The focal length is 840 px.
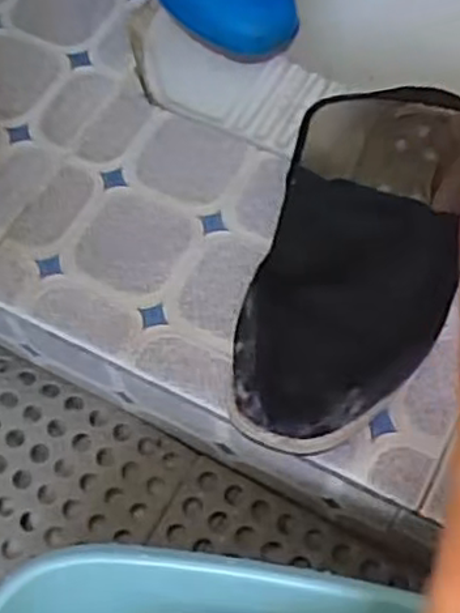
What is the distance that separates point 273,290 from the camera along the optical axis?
0.475 metres

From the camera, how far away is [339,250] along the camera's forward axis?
47.5 cm

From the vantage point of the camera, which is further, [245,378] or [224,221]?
[224,221]

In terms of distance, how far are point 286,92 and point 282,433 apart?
0.917ft

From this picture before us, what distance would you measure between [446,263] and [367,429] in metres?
0.102

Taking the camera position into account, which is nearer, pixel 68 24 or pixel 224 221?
pixel 224 221

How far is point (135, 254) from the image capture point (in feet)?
1.784

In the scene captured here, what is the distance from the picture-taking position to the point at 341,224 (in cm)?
47.8

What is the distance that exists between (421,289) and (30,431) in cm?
29.0

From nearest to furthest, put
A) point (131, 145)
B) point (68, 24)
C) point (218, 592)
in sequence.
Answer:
point (218, 592) → point (131, 145) → point (68, 24)

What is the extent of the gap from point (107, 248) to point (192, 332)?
3.28 inches

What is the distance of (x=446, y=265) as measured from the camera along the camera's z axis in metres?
0.456

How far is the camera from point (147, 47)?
645mm

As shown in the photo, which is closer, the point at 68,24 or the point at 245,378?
the point at 245,378

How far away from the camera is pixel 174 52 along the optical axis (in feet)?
2.107

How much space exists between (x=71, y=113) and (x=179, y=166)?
0.093 m

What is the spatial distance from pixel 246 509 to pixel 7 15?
42.2 centimetres

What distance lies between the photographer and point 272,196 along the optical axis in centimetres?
55.2

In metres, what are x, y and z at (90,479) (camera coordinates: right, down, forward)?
(-0.094, 0.116, 0.570)

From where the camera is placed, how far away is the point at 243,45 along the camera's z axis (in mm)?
618

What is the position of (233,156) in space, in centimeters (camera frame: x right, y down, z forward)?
(0.2, -10.3, 57.9)

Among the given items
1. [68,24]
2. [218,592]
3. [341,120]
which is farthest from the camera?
[68,24]

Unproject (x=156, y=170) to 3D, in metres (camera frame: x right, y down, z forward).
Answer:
(-0.050, -0.092, 0.577)
